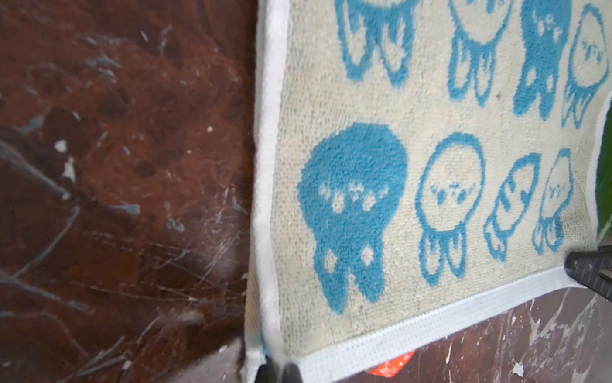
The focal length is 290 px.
What's the distance from my viewpoint to the surface at [442, 27] (millimeters)? No need to be exact. 128 mm
If I'm looking through this camera, how far away is the surface at [305, 196] (millimeters)? No need to be exact. 104 mm
Where along the depth axis is the surface at [88, 270], counting from the camera (millimeters)? No need to be exact. 74 mm
Checking: how far is the surface at [312, 32] from the surface at [88, 270] (millimeters)? No need to be exact. 94 mm
From this vantage point, how far off is the surface at [312, 32] (millimeters)? No need to be exact. 97 mm
Camera-wise, the surface at [59, 191] or the surface at [458, 313], which is closer? the surface at [59, 191]
dist the surface at [565, 17] to the surface at [59, 191] (millimeters)? No need to be exact. 249 mm
What's the 3D distance the surface at [458, 313] to the surface at [305, 196] (millimeters)? No need to be exact. 122 mm
